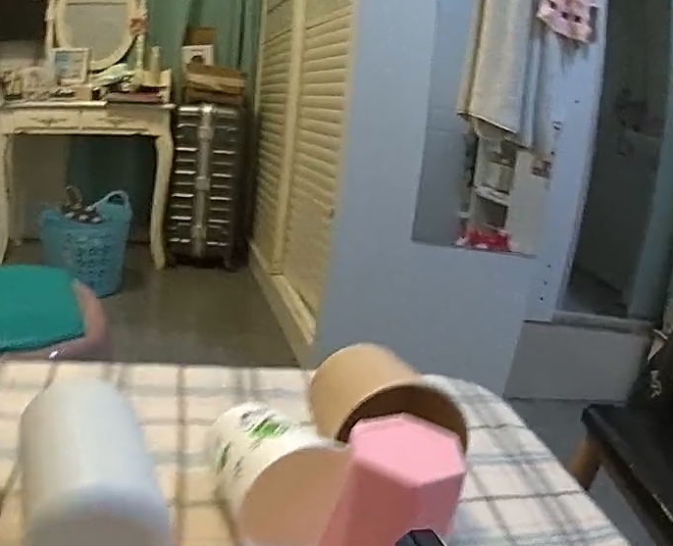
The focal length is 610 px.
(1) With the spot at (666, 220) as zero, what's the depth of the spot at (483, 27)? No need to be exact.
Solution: around -39 centimetres
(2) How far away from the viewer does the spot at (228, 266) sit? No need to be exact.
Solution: around 261 centimetres
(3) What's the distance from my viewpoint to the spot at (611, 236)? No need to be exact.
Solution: around 265 centimetres
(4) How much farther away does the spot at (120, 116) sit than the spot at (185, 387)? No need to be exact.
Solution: around 185 centimetres
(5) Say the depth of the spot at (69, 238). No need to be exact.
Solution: around 192 centimetres
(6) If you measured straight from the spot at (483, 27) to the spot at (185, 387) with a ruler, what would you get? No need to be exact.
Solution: around 128 centimetres
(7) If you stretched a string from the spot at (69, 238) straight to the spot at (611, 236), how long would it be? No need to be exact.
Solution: around 233 centimetres
